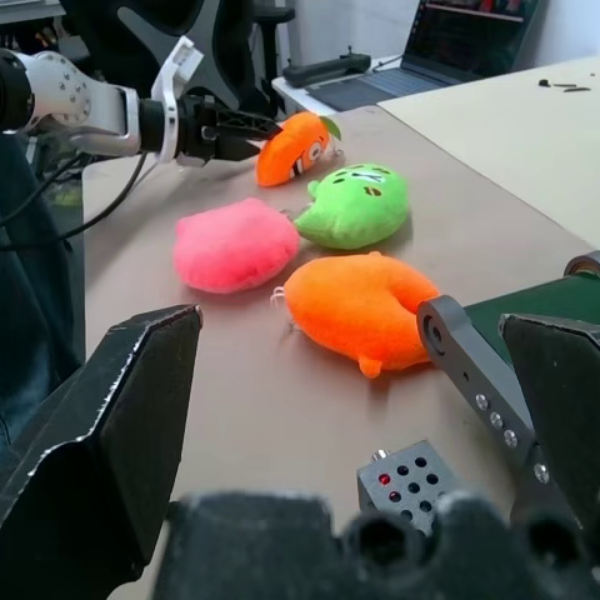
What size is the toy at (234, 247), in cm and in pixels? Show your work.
Physical size ≈ 9.5 cm
Endpoints: (175, 266), (294, 229)
Size in the image = √((294 − 175)² + (266 − 229)²) = 125 px
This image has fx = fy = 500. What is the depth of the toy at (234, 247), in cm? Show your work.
Depth = focal length × physical size ÷ size in the image = 500 × 9.5 ÷ 125 = 38.0 cm
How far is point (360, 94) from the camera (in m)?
1.03
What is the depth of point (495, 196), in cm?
47.6
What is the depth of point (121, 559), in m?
0.07
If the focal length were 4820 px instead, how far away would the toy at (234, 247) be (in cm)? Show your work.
Depth = focal length × physical size ÷ size in the image = 4820 × 9.5 ÷ 125 = 366.3 cm
